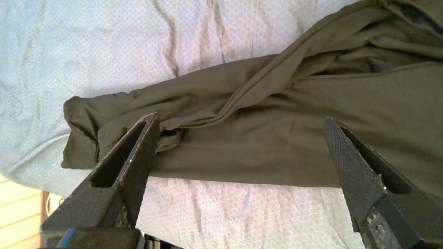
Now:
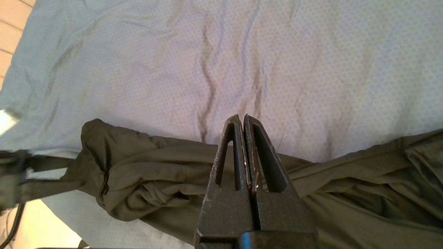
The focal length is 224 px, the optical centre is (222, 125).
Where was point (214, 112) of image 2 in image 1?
[180, 46]
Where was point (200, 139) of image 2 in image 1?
[173, 76]
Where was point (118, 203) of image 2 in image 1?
hidden
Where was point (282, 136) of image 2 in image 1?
[252, 41]
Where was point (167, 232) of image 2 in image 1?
[173, 176]
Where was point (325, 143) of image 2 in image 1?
[297, 30]
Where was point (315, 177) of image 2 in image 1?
[291, 62]
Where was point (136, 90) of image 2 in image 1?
[102, 55]
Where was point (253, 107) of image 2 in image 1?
[215, 24]
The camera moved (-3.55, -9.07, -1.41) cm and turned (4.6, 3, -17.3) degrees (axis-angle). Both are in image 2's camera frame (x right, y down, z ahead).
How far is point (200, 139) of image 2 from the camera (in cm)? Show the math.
In image 1: (173, 76)
Lens distortion: small
Corrected for the turn = (173, 76) rotated by (-4.6, -3, 17.3) degrees = (176, 80)
Disparity in y = 80 - 139 = -59 px
Pixels from centre = 80 - 125 = -45 px
Depth = (focal length * move down - pixels from centre * move ahead) / disparity = (224 * (-9.07) - (-45) * (-1.41)) / (-59) = (-2031.68 - 63.45) / (-59) = -2095.13 / (-59) = 35.5 cm
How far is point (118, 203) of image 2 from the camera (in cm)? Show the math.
In image 1: hidden, so can't triangulate
Depth: about 33.2 cm
